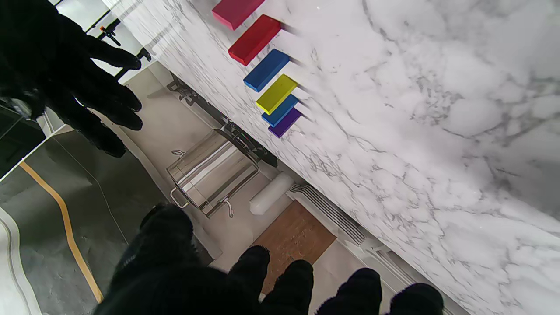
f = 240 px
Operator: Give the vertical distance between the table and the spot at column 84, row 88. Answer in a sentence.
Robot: Relative to the table, the height of the spot at column 84, row 88 is 152 mm.
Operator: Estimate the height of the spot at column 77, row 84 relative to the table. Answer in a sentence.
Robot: The spot at column 77, row 84 is 152 mm above the table.
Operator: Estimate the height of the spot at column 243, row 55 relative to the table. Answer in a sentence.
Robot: Relative to the table, the height of the spot at column 243, row 55 is 39 mm.
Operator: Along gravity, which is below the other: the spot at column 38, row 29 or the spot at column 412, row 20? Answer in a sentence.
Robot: The one that's lower is the spot at column 412, row 20.
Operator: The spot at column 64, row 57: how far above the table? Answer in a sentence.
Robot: Measured up from the table, the spot at column 64, row 57 is at 141 mm.
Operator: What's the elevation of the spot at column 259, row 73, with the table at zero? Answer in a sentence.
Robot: The spot at column 259, row 73 is 28 mm above the table.
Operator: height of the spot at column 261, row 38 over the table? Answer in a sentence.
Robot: Measured up from the table, the spot at column 261, row 38 is at 18 mm.
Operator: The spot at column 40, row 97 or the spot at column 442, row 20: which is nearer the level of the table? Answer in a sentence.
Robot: The one that's lower is the spot at column 442, row 20.
